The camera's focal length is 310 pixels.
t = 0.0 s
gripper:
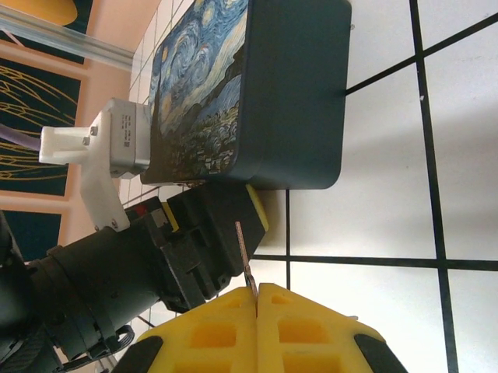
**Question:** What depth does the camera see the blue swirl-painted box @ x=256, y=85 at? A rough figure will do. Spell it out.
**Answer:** fourteen centimetres

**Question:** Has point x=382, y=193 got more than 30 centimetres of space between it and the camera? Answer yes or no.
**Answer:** no

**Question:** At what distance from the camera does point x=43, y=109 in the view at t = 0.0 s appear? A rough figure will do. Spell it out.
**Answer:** seventy-three centimetres

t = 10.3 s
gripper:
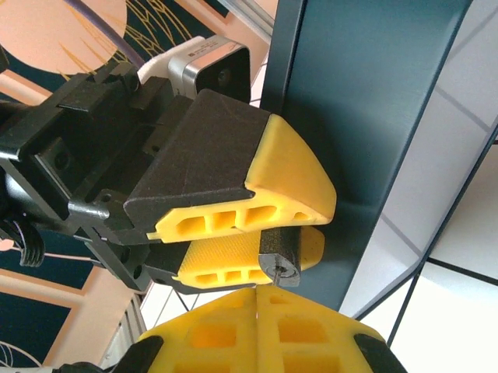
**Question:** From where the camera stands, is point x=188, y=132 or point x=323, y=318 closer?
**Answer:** point x=323, y=318

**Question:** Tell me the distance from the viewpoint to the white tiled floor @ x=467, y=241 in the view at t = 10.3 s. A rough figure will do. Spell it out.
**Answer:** twenty-one centimetres

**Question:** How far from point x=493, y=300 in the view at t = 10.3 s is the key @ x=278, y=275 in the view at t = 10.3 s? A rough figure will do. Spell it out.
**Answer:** sixteen centimetres

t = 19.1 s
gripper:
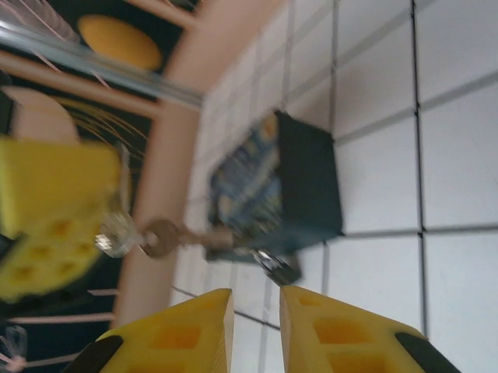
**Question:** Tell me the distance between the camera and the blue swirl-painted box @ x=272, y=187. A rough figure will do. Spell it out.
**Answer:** twenty-eight centimetres

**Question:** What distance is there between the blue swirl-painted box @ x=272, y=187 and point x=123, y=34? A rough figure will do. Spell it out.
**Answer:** sixty-two centimetres

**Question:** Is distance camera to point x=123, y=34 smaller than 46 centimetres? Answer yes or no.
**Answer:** no

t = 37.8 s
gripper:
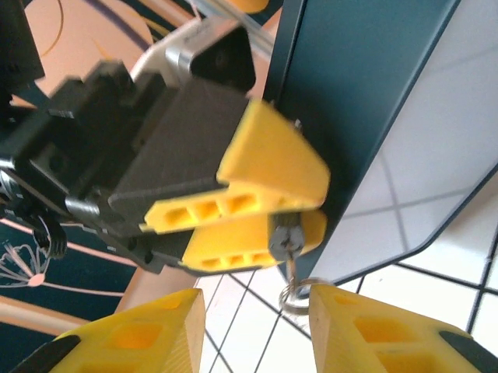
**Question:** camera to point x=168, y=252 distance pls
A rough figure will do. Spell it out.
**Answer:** fourteen centimetres

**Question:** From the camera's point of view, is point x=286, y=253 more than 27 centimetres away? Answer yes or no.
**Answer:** no

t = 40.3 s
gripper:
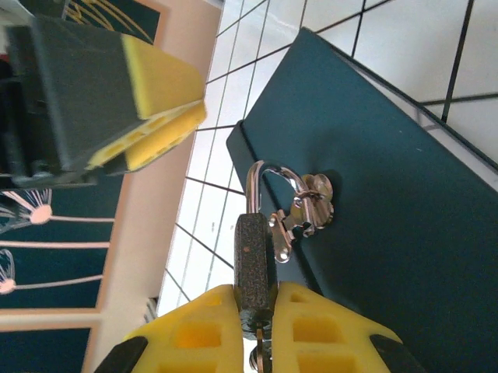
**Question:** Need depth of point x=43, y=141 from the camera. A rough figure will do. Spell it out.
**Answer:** thirteen centimetres

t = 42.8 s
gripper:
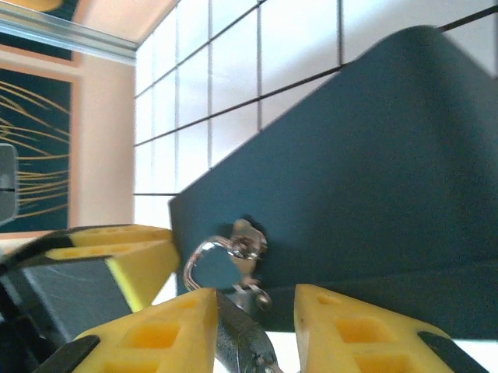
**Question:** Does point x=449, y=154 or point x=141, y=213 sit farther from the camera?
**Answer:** point x=141, y=213

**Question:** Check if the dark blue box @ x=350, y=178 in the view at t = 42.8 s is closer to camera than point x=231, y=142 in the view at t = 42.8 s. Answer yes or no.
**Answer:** yes

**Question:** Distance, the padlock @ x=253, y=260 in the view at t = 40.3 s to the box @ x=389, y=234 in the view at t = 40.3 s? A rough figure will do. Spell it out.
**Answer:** four centimetres

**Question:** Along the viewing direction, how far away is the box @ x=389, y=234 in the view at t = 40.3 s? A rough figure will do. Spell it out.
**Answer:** nine centimetres

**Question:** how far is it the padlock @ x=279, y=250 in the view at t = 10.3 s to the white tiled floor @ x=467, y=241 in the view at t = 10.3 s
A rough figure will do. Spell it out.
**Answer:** eighteen centimetres

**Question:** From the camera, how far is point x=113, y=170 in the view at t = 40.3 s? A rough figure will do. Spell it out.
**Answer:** nineteen centimetres

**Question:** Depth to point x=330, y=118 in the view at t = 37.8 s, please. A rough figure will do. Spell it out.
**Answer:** eleven centimetres

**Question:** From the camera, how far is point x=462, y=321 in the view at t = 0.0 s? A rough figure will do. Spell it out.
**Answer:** twelve centimetres

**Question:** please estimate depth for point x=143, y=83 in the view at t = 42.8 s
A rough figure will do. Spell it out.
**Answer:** sixty centimetres

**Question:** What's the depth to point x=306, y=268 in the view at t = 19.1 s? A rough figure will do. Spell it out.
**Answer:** thirty-three centimetres

